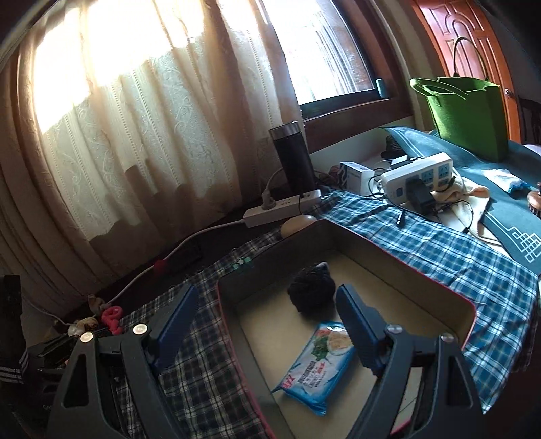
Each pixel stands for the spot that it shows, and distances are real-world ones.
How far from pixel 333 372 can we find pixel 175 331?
0.444 ft

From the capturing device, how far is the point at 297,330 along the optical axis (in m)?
0.217

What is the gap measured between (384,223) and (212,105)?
0.481 meters

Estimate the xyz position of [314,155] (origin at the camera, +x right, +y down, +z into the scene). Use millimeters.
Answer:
(168, -260, 674)

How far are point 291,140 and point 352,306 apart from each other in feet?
1.326

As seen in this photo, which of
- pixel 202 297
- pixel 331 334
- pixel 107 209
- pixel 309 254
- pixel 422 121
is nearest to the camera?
pixel 331 334

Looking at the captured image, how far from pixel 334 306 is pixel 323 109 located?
2.618 ft

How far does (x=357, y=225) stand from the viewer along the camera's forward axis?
328mm

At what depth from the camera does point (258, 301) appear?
27.8cm

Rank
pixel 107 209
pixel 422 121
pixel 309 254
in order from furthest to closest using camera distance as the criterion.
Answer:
pixel 422 121 > pixel 107 209 > pixel 309 254

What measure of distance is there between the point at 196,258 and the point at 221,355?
0.268 metres

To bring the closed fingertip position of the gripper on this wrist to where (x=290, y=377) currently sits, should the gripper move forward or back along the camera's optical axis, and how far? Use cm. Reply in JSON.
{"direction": "forward", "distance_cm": 2.0}

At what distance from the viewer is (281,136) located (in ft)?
1.373

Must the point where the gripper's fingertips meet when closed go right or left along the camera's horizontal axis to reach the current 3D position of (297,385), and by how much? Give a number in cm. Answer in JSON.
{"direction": "right", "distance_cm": 2.6}

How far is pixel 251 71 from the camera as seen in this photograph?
46.9 centimetres

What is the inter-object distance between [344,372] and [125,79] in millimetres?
705

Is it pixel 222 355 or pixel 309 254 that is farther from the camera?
pixel 309 254

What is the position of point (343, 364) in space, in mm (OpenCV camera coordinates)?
(66, 114, 142)

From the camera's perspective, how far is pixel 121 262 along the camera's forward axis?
1.750ft

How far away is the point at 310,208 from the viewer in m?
0.421

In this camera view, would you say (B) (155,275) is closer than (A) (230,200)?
Yes

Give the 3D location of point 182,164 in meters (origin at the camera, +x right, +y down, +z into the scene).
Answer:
(-0.212, -0.167, 0.479)

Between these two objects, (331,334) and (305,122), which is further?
(305,122)

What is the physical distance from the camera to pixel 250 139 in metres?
0.511

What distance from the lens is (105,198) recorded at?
44.8 cm

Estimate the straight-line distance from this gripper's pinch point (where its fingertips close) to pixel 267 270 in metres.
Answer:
0.158

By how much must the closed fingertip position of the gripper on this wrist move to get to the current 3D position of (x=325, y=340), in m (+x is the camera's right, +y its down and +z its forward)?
(0.053, 0.066, 0.038)
